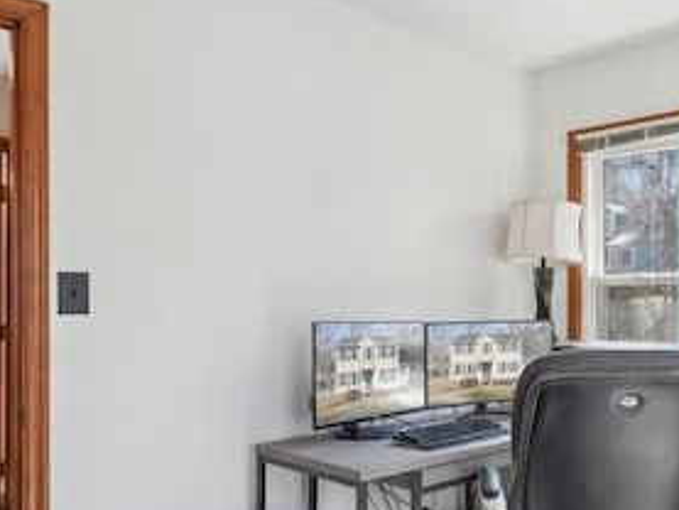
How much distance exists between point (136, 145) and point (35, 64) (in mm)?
326

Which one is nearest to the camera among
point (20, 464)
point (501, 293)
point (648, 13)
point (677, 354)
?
point (677, 354)

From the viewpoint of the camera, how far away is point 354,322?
273 cm

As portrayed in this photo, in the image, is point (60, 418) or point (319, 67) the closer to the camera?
point (60, 418)

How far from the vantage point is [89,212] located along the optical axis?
95.5 inches

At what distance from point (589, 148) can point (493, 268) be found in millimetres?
735

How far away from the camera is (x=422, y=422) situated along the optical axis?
9.10 feet

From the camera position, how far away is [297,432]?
2794 millimetres

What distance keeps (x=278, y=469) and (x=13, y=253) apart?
109cm

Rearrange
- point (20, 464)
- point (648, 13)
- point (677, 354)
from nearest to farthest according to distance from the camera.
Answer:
point (677, 354) → point (20, 464) → point (648, 13)

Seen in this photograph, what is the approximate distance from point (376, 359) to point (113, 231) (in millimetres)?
936

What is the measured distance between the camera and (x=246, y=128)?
2755mm

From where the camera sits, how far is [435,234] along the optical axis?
3294mm

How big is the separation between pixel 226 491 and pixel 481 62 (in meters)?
2.20

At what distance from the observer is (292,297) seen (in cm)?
283

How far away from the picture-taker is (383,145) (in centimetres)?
313

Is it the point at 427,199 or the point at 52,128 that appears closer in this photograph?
the point at 52,128

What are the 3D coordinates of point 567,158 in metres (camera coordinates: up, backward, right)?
(0.48, -3.52, 1.12)

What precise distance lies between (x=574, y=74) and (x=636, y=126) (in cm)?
48

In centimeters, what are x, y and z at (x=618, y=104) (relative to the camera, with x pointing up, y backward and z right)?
(70, -329, 129)

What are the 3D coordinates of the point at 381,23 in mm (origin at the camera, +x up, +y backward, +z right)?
(935, -3147, 196)

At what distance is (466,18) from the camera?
3081 mm

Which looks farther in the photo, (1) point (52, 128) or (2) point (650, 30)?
(2) point (650, 30)
